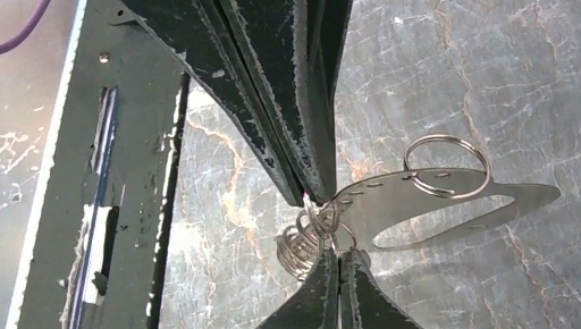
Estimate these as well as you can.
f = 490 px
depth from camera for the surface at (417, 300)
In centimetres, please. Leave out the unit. 25.3
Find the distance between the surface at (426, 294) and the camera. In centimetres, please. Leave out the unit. 25.2
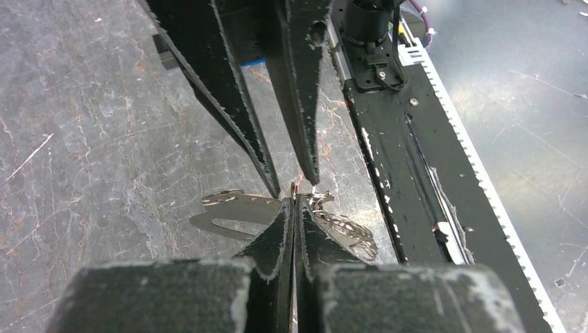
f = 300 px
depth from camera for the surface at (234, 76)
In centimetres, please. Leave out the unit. 11.5
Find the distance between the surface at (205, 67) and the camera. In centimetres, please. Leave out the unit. 10.8
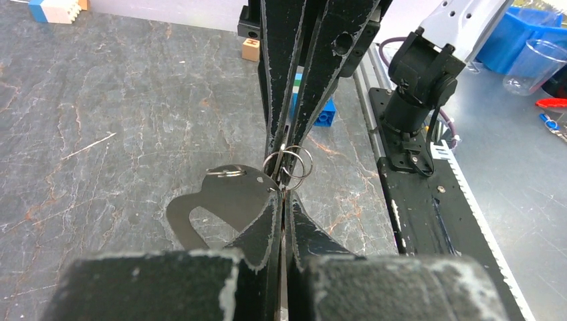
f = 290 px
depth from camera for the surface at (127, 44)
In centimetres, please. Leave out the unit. 53.4
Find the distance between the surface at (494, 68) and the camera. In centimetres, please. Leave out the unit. 68.1
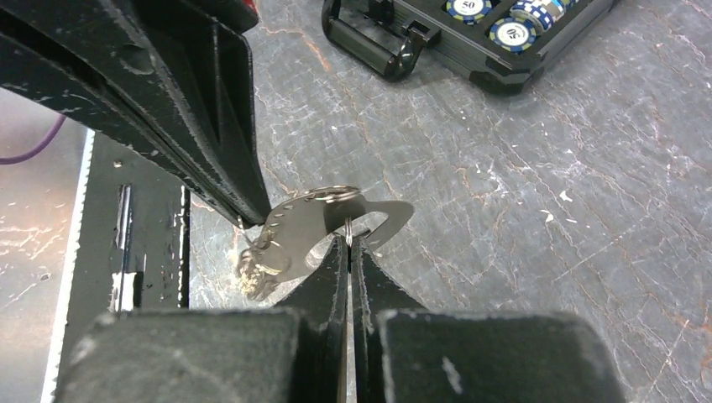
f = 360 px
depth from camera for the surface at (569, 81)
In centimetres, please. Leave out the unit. 35.8
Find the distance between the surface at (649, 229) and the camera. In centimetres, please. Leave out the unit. 29.4
